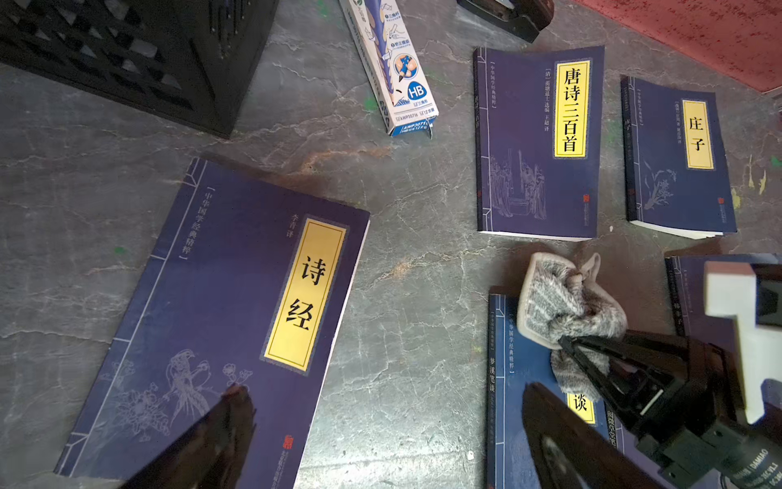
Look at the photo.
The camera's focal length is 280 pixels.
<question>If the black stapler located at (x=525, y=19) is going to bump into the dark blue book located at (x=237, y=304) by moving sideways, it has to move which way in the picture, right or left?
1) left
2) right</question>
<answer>1) left</answer>
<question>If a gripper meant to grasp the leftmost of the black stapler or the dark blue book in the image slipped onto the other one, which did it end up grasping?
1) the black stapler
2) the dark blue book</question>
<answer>1) the black stapler</answer>
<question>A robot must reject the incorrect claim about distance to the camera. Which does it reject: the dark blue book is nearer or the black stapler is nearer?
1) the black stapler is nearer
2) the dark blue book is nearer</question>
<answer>1) the black stapler is nearer</answer>
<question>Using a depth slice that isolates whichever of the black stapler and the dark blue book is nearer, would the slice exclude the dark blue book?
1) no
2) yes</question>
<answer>1) no</answer>
